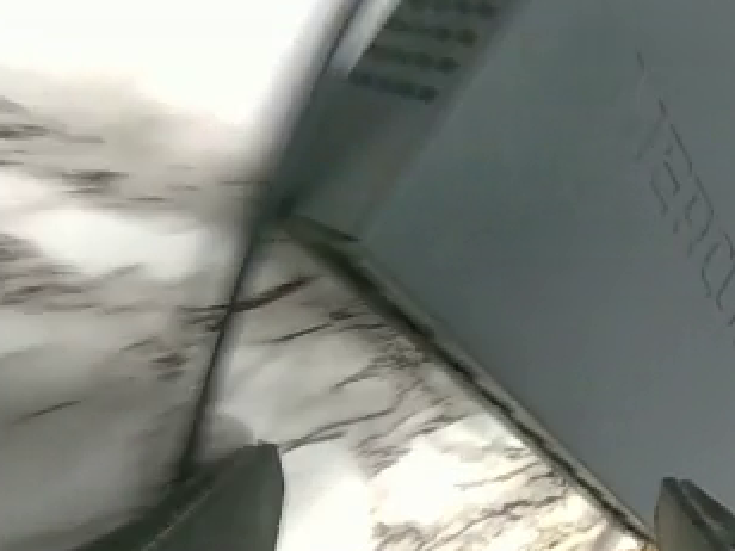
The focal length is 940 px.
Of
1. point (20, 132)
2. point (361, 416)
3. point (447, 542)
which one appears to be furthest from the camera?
point (447, 542)

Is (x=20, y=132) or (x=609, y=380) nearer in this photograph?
(x=20, y=132)

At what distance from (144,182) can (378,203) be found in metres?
0.031

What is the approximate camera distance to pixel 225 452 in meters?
0.150

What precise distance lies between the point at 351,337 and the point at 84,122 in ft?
0.186

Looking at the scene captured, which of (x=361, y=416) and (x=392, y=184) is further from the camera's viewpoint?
(x=361, y=416)

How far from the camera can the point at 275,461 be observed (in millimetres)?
152

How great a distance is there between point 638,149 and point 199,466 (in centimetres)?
8.7

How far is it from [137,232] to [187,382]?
0.080 ft

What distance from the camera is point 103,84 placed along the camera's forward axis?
0.407 ft

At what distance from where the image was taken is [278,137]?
14.2 cm

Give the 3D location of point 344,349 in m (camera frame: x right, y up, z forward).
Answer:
(-0.004, -0.013, 0.160)

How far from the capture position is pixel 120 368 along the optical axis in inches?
5.33

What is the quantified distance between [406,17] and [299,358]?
0.055 m

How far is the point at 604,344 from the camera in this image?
164 millimetres

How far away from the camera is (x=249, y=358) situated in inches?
5.86

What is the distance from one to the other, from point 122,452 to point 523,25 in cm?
8.3

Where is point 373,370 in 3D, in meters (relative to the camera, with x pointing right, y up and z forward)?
(0.001, -0.017, 0.166)

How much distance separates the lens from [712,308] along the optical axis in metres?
0.185

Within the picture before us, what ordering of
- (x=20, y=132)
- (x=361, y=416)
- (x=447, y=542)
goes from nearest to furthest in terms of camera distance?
1. (x=20, y=132)
2. (x=361, y=416)
3. (x=447, y=542)

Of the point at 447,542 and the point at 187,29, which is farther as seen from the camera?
the point at 447,542

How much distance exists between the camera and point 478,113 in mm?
129

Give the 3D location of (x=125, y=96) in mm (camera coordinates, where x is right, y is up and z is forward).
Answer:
(-30, 22, 126)
